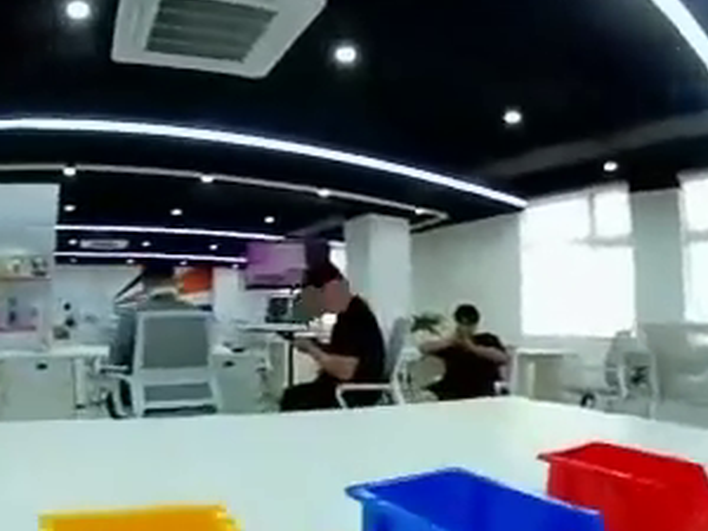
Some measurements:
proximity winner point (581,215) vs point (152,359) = point (152,359)
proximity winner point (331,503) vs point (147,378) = point (331,503)
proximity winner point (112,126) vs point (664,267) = point (112,126)
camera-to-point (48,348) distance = 3.03 m
